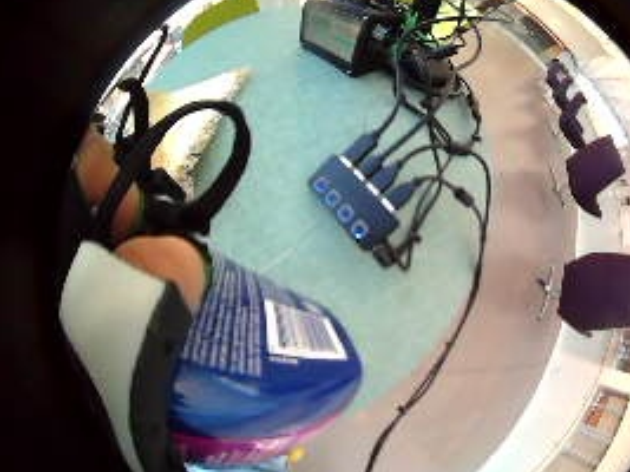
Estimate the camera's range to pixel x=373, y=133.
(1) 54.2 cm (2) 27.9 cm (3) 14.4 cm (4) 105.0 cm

3

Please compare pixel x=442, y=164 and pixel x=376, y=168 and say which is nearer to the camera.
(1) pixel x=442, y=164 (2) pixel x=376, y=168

2

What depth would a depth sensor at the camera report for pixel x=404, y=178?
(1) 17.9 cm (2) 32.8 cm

1

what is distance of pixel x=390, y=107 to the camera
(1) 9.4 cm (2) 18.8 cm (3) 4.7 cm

2

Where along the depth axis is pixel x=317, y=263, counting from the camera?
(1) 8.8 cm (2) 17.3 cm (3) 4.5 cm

2

